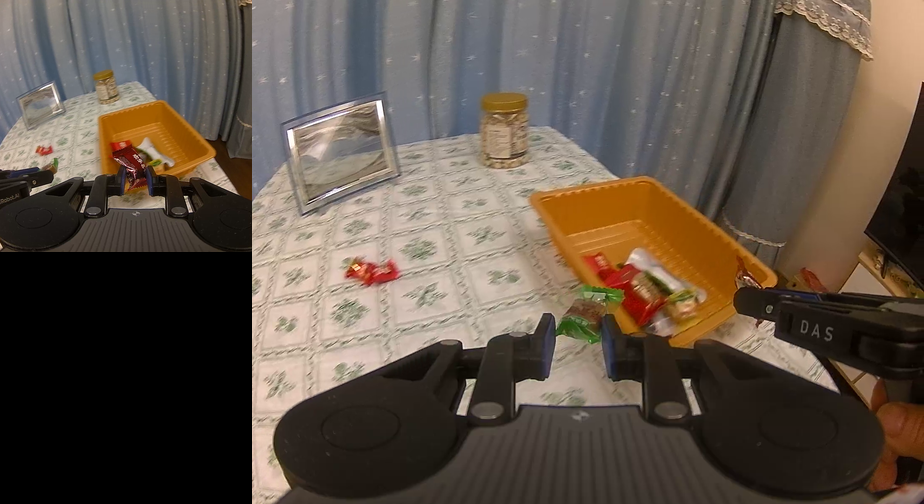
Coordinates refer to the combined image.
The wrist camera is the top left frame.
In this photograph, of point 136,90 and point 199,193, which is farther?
point 136,90

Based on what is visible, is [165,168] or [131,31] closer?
[165,168]

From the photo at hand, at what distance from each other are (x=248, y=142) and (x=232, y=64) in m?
0.69

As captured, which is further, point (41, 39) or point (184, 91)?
point (184, 91)

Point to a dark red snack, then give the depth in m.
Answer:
(131, 165), 0.139 m

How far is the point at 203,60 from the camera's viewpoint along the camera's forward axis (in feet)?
3.12

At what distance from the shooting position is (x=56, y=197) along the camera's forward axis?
0.204 feet

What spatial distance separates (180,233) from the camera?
40 mm

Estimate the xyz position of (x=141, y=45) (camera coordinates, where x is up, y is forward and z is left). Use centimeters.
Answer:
(52.1, 83.3, -8.7)

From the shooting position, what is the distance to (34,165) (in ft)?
1.31

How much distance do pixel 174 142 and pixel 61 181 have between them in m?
0.32

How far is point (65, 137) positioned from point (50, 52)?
63.1 cm

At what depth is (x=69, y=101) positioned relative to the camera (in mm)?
804

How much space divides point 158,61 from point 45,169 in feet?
3.12

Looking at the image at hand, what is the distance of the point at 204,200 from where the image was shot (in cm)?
5.7

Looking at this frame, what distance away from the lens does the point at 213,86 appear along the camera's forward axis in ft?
3.43

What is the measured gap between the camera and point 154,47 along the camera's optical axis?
2.777ft

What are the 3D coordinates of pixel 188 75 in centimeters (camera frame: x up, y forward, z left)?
(37.1, 93.1, -44.3)
